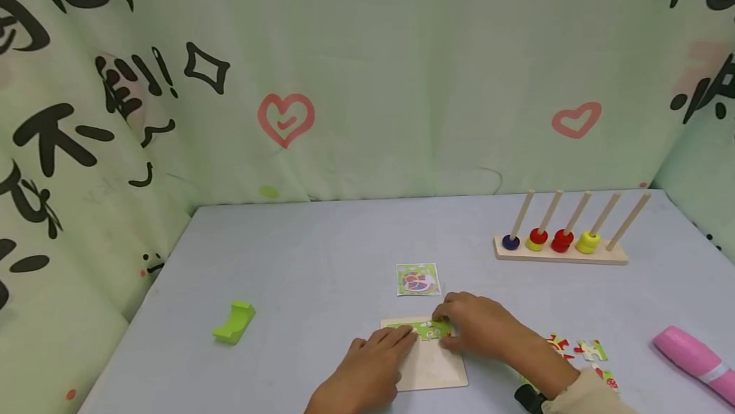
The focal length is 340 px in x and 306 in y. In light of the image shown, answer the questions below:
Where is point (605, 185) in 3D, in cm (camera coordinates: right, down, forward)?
(51.1, -5.2, 72.0)

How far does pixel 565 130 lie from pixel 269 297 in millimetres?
620

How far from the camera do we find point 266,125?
0.60 m

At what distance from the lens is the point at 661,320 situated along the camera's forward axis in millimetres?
487

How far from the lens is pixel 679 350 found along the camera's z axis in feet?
1.44

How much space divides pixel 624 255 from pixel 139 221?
2.747 ft

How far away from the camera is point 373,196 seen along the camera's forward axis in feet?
2.46

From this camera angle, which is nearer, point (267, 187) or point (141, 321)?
point (141, 321)

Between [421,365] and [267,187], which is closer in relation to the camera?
[421,365]

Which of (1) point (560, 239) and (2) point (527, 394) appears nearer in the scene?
(2) point (527, 394)

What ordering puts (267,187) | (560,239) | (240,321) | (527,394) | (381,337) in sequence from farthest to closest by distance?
(267,187), (560,239), (240,321), (381,337), (527,394)

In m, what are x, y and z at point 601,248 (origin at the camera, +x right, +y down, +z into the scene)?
(0.410, 0.080, 0.589)

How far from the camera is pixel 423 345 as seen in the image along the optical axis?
50.2 centimetres

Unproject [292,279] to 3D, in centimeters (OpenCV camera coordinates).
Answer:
(-12.8, 13.7, 59.6)

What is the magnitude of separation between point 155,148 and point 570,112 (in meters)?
0.75

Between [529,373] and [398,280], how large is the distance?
259mm

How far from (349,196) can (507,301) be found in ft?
1.28

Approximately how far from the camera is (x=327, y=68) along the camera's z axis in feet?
1.84

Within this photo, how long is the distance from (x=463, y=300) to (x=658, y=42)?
54.3 cm

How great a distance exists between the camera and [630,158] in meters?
0.67

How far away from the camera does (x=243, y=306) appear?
1.763ft

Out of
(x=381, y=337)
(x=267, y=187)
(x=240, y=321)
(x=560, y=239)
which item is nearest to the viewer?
(x=381, y=337)

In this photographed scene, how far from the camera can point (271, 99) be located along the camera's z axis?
0.58 metres
